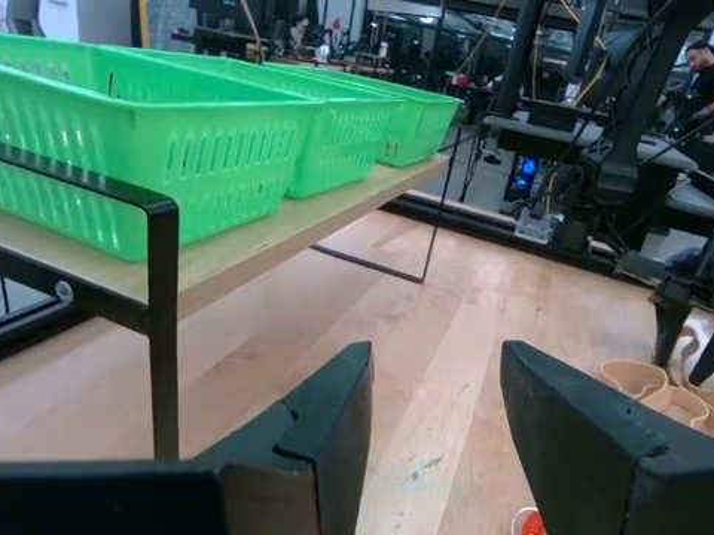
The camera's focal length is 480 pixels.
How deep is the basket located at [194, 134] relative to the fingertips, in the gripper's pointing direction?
68mm.
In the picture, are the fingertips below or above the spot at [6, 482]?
Above.
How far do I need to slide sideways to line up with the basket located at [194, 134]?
77mm left.
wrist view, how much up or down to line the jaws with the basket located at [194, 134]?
44mm up.
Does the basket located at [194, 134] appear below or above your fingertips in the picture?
Above.
